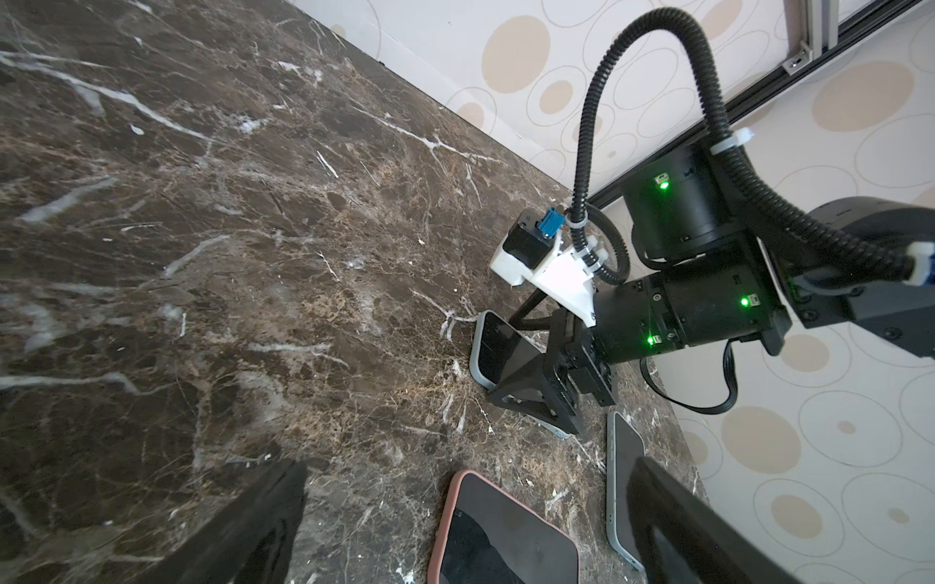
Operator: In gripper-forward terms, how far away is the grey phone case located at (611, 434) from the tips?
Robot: Approximately 22.9 cm
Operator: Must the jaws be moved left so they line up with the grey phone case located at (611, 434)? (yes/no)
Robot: No
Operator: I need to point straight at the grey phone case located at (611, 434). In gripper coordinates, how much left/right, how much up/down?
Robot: 19.1 cm to the right, 24.6 cm down
